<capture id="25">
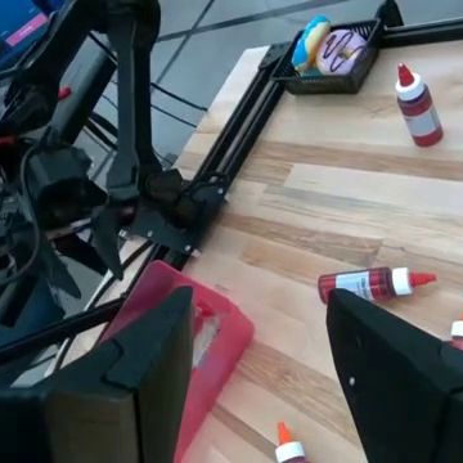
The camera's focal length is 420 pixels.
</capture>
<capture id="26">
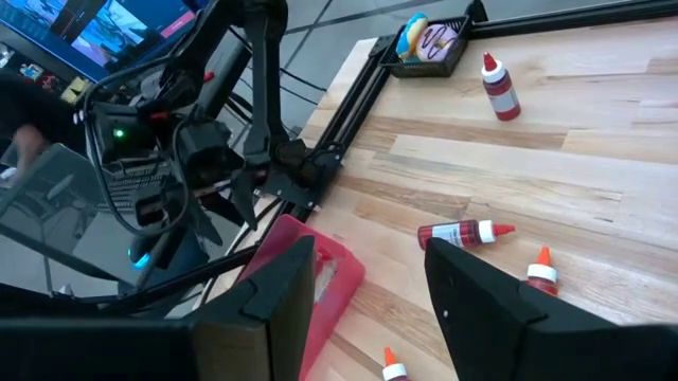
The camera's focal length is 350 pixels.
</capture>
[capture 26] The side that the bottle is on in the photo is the right.
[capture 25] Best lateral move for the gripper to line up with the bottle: right.
